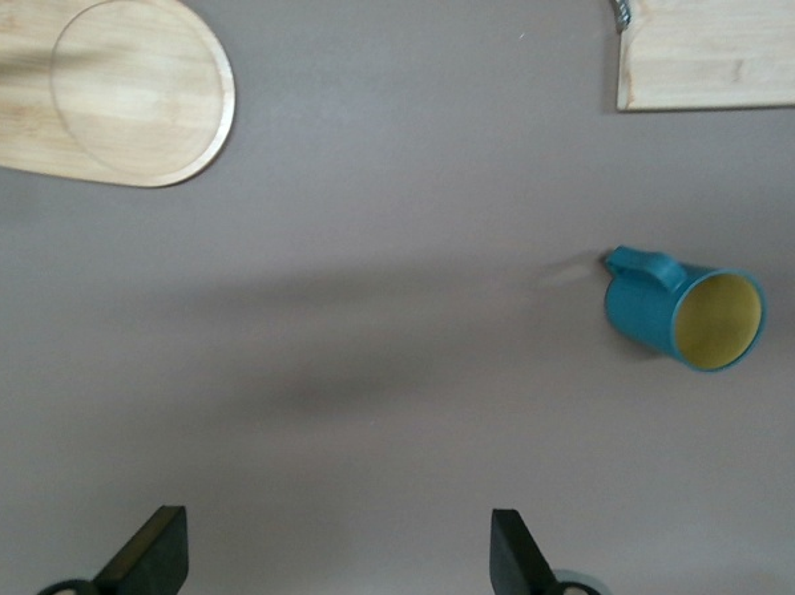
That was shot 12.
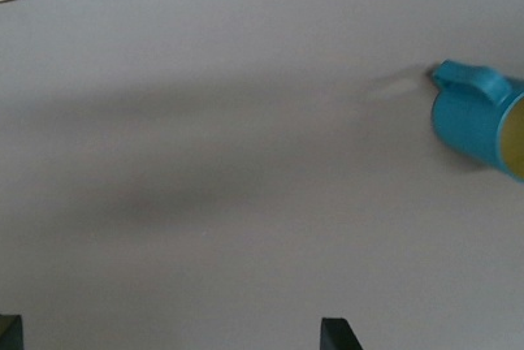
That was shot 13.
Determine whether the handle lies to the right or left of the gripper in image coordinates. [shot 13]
Right.

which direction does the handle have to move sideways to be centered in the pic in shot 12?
Left.

